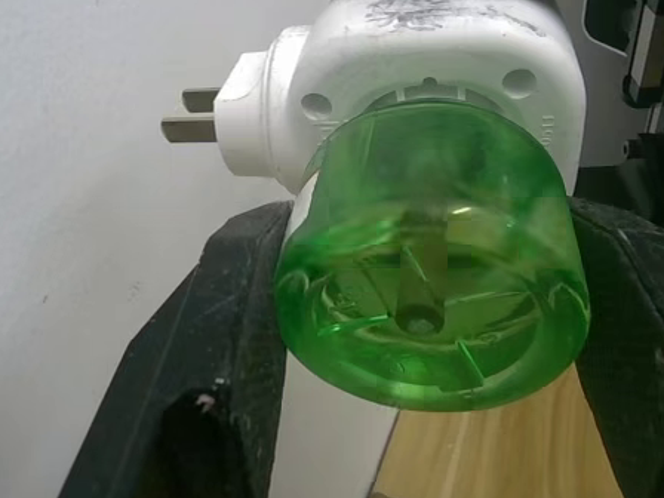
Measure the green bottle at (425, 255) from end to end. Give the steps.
Actual span ~ 4.3 cm
Edge pixels: (406, 104), (446, 410)
Span in pixels = sqrt((446 - 406)**2 + (410 - 104)**2) = 309 px
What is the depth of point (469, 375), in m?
0.079
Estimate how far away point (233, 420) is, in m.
0.060
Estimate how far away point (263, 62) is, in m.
0.108
